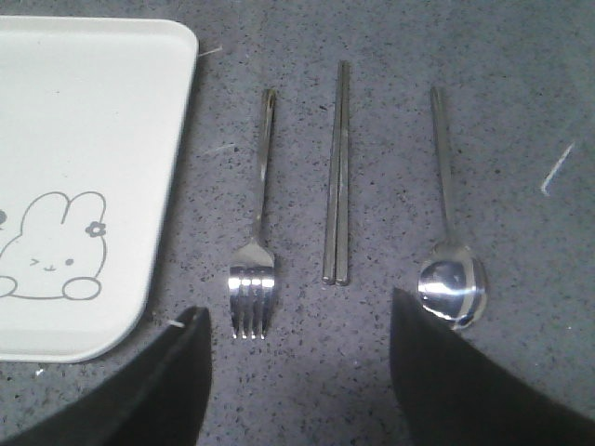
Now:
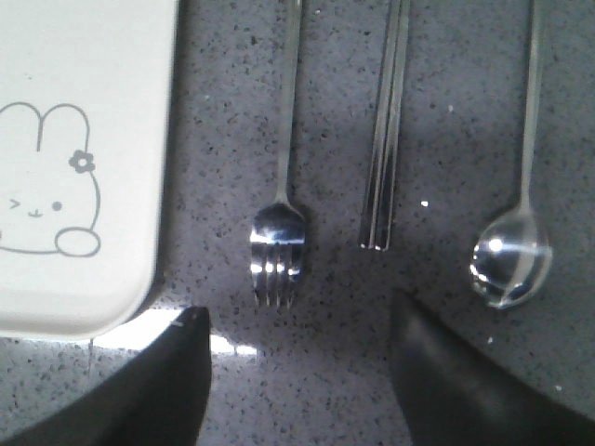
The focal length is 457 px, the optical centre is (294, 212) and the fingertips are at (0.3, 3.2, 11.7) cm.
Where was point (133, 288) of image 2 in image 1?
[125, 321]
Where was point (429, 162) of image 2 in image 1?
[374, 219]
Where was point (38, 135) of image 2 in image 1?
[64, 213]
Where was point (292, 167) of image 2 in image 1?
[265, 227]
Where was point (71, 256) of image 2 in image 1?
[74, 300]
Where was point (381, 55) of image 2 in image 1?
[330, 153]
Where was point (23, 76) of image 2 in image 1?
[61, 175]
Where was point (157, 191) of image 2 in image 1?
[153, 247]
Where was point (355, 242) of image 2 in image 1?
[320, 279]
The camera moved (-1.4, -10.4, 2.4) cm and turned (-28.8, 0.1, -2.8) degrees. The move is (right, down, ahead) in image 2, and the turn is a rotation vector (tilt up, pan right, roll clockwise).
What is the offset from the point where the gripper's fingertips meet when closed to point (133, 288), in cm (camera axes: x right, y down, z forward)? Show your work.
In image 1: (125, 321)
Lens distortion: small
Corrected for the turn = (125, 321) rotated by (28.8, -0.1, 2.8) degrees = (122, 78)
Disparity in y = 78 - 288 = -210 px
Pixels from centre = 78 - 212 = -134 px
Depth = (focal length * move down - pixels from centre * move ahead) / disparity = (457 * (-10.4) - (-134) * 2.4) / (-210) = (-4752.8 - (-321.6)) / (-210) = -4431.2 / (-210) = 21.1 cm
Right of the camera = (x - centre x) * depth / focal length = (133 - 294) * 21.1 / 457 = -7.4 cm
Down from the camera = (y - centre y) * depth / focal length = (288 - 212) * 21.1 / 457 = 3.5 cm
From the fingertips = (right, down, depth) - fingertips = (-7.4, 3.5, 21.1) - (0.3, 3.2, 11.7) = (-7.7, 0.3, 9.4) cm
Between the fingers? no
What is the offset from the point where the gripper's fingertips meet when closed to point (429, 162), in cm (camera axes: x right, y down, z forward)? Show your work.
In image 1: (374, 219)
Lens distortion: small
Corrected for the turn = (374, 219) rotated by (28.8, -0.1, 2.8) degrees = (389, -25)
Disparity in y = -25 - 162 = -187 px
Pixels from centre = -25 - 212 = -237 px
Depth = (focal length * move down - pixels from centre * move ahead) / disparity = (457 * (-10.4) - (-237) * 2.4) / (-187) = (-4752.8 - (-568.8)) / (-187) = -4184 / (-187) = 22.4 cm
Right of the camera = (x - centre x) * depth / focal length = (429 - 294) * 22.4 / 457 = 6.6 cm
Down from the camera = (y - centre y) * depth / focal length = (162 - 212) * 22.4 / 457 = -2.5 cm
From the fingertips = (right, down, depth) - fingertips = (6.6, -2.5, 22.4) - (0.3, 3.2, 11.7) = (6.3, -5.7, 10.7) cm
Between the fingers? no
